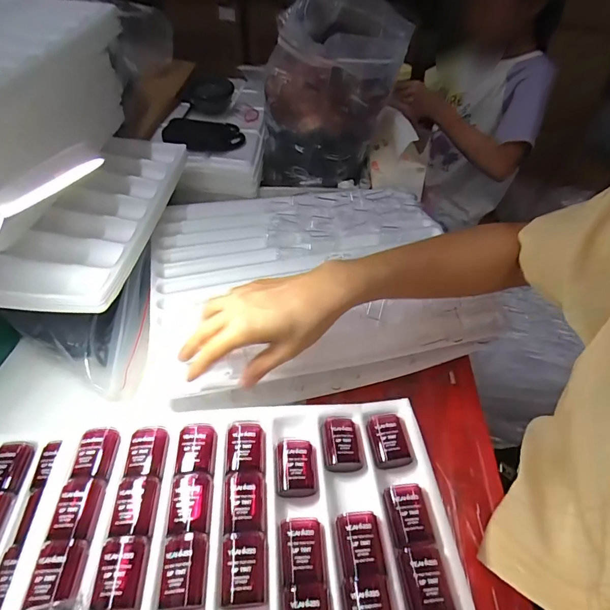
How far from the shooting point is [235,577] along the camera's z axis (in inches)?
10.53

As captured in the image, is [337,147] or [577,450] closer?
[577,450]

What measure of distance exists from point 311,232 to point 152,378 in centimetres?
26.5

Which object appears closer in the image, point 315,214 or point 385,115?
point 315,214

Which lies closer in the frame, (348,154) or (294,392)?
(294,392)

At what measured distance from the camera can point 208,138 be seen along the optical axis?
644 millimetres

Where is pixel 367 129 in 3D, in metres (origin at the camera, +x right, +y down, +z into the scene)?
(0.100, -0.279, 0.638)

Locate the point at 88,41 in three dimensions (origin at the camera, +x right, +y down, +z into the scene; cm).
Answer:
(-25.0, -30.4, 46.4)

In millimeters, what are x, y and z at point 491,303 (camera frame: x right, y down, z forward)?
(207, -2, 446)

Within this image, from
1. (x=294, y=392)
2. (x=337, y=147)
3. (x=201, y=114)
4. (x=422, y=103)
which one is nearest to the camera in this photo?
(x=294, y=392)

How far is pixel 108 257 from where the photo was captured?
1.396ft

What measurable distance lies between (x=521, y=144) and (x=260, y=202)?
23.80 inches

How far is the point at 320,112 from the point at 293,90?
65mm

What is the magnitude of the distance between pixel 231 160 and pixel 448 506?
54.8cm

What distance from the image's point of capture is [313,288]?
1.054 ft

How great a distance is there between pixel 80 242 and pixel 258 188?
31.2cm

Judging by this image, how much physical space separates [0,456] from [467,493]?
0.432 meters

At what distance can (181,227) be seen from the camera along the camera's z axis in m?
0.547

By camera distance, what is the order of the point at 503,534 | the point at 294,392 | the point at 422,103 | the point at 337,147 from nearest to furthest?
1. the point at 503,534
2. the point at 294,392
3. the point at 337,147
4. the point at 422,103

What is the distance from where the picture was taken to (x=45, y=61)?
40.0 cm

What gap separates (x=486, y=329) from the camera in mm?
446

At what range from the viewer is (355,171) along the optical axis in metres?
0.692

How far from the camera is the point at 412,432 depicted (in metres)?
0.355
